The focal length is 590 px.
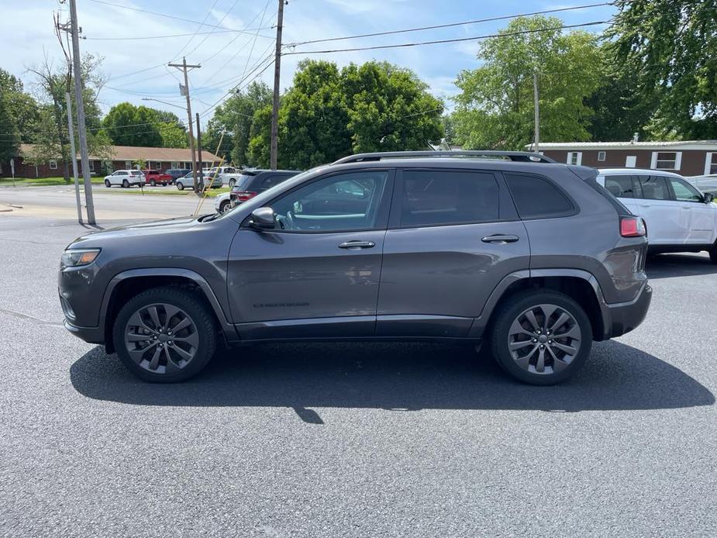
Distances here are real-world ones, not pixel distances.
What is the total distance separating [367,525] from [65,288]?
3235 mm

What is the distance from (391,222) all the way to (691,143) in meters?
39.6

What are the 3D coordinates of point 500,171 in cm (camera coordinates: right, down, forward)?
(117, -81, 489)

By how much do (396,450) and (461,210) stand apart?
2.03m

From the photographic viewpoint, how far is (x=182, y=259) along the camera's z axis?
181 inches

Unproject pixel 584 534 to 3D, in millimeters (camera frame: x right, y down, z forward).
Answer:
(1094, 1288, 2867)

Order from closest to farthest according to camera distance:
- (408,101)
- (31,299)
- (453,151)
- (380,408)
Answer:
(380,408) → (453,151) → (31,299) → (408,101)

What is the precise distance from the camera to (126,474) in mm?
3375

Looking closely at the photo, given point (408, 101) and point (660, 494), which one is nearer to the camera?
point (660, 494)

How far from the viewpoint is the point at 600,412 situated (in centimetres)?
435

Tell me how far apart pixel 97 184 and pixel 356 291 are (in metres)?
65.4

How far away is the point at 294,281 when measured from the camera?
462 centimetres

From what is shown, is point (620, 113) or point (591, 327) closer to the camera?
point (591, 327)

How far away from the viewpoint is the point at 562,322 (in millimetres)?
4742

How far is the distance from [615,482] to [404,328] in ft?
6.26

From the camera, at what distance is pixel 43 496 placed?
313 cm

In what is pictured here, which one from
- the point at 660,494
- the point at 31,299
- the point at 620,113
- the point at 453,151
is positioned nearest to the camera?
the point at 660,494

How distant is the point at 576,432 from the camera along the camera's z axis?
13.0ft

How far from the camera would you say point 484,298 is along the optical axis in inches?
185

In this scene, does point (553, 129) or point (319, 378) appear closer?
point (319, 378)

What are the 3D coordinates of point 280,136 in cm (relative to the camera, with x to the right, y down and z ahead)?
(-561, -962, 4278)

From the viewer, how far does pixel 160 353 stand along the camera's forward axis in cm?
474

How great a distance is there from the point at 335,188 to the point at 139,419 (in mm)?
2286
